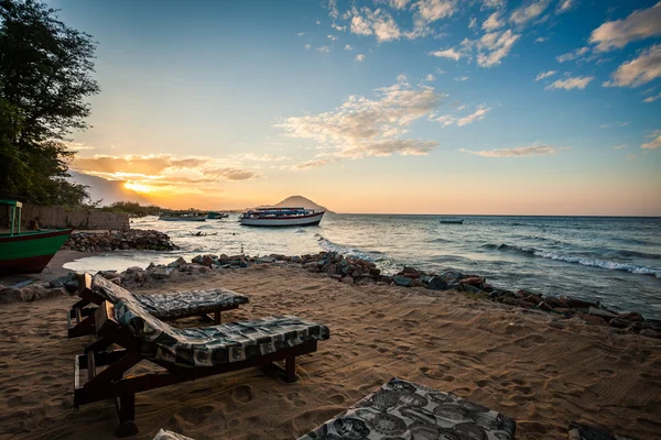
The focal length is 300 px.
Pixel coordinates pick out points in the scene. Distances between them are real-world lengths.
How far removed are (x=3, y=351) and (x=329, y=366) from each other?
12.9 ft

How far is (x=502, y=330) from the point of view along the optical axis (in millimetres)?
4844

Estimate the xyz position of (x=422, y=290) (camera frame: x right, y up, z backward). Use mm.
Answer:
(2253, -1740, -7418)

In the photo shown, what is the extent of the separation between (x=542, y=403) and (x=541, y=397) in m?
0.12

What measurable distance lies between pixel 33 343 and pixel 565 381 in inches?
258

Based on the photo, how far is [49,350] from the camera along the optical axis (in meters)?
3.74

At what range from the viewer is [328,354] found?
12.7ft

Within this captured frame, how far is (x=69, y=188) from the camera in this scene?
2686 cm

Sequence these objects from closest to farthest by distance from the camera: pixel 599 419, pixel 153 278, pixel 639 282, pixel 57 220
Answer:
pixel 599 419, pixel 153 278, pixel 639 282, pixel 57 220

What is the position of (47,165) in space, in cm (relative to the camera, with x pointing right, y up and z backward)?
(-1843, 356, -1975)

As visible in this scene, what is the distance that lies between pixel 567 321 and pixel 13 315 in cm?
946

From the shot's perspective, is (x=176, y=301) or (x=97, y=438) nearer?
(x=97, y=438)

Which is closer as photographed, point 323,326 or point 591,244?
point 323,326

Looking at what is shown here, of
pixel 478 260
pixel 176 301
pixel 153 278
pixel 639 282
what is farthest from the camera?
pixel 478 260

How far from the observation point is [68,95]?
20016 millimetres

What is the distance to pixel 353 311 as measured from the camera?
575 centimetres

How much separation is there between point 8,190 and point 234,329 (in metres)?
21.6

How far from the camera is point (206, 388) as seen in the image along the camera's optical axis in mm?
3070

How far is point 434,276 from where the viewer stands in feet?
28.2

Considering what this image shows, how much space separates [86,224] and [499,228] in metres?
52.9

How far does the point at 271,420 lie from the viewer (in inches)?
102

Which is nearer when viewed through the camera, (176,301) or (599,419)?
(599,419)

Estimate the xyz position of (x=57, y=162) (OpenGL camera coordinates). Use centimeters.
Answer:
(-1896, 402, -2106)
